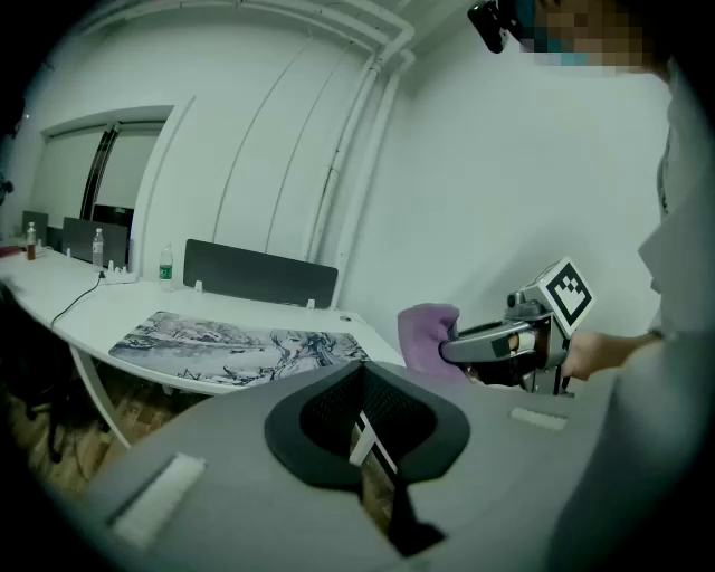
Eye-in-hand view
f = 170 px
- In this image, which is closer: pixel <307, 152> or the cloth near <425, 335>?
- The cloth near <425, 335> sits closer.
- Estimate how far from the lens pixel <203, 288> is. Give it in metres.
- Estimated at 0.663 metres.
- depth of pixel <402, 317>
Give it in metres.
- Depth: 0.199 metres.
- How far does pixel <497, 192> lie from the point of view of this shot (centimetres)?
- About 46.0 centimetres from the camera.
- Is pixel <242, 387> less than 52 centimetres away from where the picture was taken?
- yes
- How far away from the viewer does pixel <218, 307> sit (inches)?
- Roughly 23.2 inches from the viewpoint.
